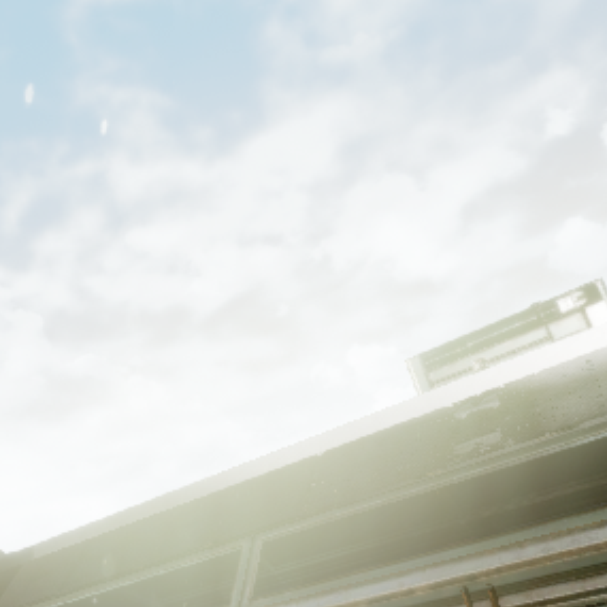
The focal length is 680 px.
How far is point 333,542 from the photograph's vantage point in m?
11.3

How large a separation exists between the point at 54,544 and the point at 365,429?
511 centimetres

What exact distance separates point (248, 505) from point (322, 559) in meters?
5.10

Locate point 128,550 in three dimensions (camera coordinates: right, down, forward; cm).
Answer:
(-213, 305, 774)

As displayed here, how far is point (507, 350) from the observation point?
9.50m

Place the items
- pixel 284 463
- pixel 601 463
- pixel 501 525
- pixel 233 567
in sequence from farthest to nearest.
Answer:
pixel 233 567
pixel 501 525
pixel 601 463
pixel 284 463

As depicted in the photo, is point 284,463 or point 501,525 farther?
point 501,525

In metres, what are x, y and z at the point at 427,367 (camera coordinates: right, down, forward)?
(1.71, 1.03, 9.97)

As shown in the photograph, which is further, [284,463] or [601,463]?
[601,463]

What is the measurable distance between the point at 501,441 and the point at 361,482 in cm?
135

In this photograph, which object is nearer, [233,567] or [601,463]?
[601,463]

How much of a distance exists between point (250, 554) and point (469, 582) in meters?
2.00

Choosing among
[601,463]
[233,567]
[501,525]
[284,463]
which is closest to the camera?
[284,463]

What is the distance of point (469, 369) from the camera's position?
967 centimetres

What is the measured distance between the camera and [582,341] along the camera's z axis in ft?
21.7

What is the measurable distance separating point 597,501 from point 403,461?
5.28 meters

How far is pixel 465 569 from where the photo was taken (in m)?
4.26

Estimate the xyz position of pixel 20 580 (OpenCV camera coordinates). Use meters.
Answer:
(-3.96, 3.91, 8.69)

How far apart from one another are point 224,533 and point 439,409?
2.56m

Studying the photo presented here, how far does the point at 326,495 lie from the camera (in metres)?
6.55

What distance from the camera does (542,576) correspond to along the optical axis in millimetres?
3957

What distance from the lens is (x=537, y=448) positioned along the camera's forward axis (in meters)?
4.76

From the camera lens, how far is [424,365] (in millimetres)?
9982
